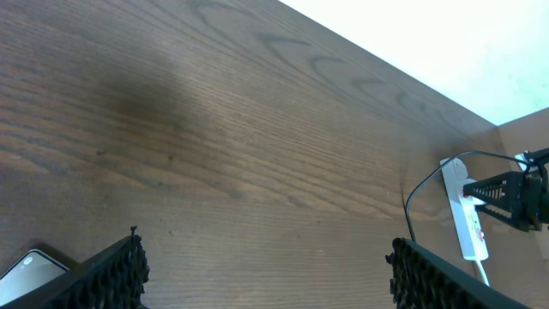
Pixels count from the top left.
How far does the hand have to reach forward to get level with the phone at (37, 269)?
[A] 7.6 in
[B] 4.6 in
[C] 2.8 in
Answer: [C]
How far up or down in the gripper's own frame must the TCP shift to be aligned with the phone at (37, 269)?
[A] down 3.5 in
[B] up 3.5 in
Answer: [A]
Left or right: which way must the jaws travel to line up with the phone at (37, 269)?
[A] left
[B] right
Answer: [A]
